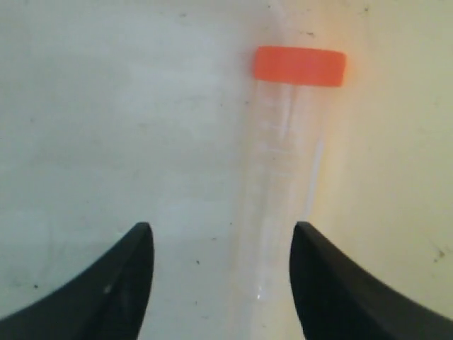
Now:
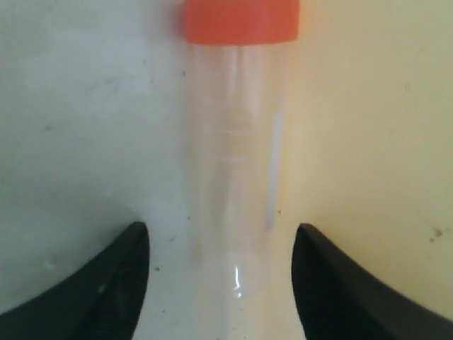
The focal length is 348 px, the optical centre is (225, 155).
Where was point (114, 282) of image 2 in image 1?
on the gripper
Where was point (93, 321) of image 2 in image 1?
on the gripper
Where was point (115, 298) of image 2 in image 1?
on the gripper
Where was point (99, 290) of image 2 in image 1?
on the gripper
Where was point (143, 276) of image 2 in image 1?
on the gripper
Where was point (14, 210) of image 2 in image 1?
[135, 174]
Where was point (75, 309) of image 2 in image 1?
on the gripper
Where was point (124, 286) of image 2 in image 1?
on the gripper
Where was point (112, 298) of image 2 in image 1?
on the gripper
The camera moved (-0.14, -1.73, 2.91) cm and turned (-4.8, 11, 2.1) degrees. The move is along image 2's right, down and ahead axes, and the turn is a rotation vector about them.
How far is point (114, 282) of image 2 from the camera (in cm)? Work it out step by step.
Same point in image 1: it moves with the camera, so can't triangulate
Depth ≈ 8.1 cm
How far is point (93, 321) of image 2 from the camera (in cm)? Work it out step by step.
Same point in image 1: it moves with the camera, so can't triangulate
Depth ≈ 6.7 cm
